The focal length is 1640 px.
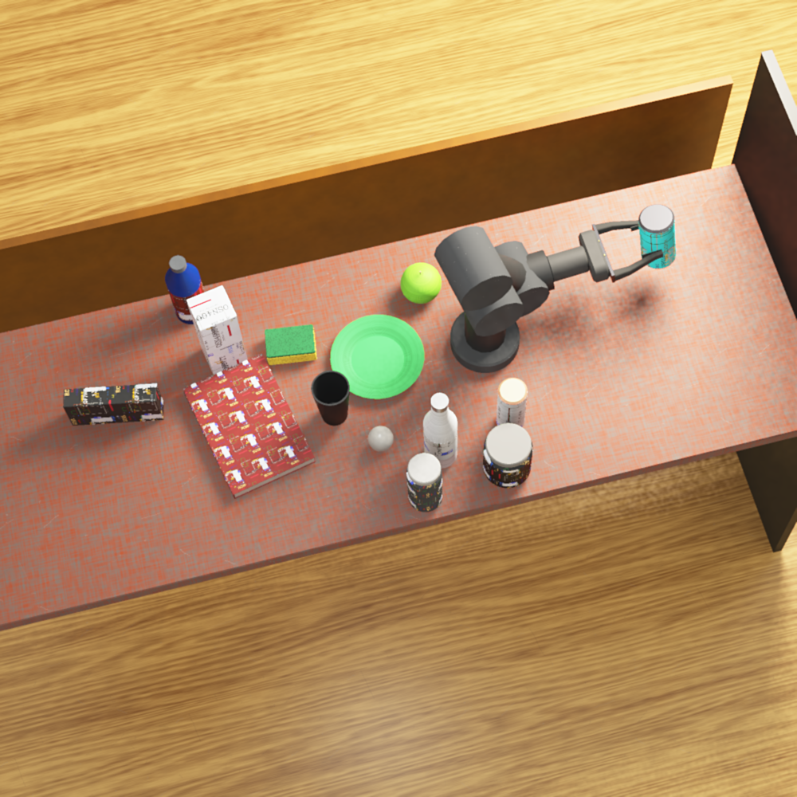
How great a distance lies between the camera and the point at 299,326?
3.112 metres

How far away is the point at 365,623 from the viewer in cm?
361.6

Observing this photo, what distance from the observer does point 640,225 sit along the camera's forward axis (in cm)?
300.3

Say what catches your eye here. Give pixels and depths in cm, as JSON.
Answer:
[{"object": "book", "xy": [249, 425], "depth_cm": 304.3}, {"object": "cup", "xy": [331, 396], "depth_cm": 305.7}]

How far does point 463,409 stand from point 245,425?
1.337 ft

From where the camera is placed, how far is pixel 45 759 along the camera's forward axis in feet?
11.520

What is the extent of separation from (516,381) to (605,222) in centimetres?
37.6

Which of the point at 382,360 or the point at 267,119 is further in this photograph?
the point at 267,119

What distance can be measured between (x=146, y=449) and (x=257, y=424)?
0.703 ft

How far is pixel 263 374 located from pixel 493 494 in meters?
0.491

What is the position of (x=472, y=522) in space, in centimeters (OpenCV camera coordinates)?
(16.7, 28.1, 370.9)

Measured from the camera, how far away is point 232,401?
3065 millimetres

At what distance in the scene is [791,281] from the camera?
10.178 ft

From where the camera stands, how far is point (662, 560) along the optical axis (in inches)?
143.93

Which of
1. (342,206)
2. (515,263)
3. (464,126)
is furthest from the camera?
(464,126)

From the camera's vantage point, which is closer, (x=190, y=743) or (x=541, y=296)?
(x=541, y=296)

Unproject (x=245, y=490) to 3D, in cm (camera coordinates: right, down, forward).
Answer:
(-28.1, 16.9, 299.9)

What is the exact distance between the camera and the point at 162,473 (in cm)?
303.0
